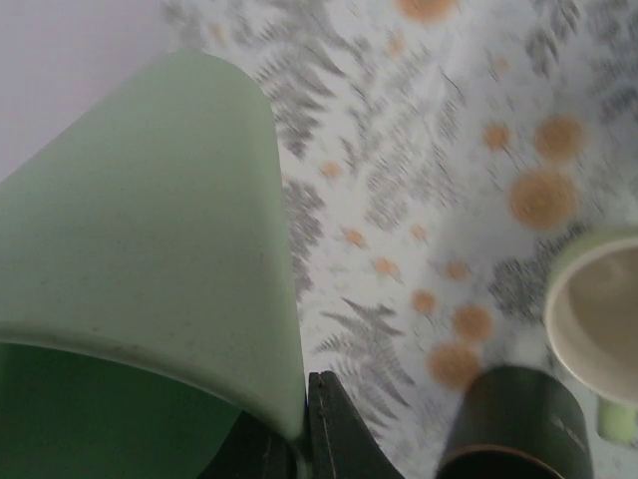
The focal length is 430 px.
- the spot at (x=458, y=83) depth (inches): 12.6
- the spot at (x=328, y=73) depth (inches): 14.3
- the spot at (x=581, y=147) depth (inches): 11.5
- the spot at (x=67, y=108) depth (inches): 15.0
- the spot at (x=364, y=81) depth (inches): 13.8
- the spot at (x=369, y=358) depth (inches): 15.3
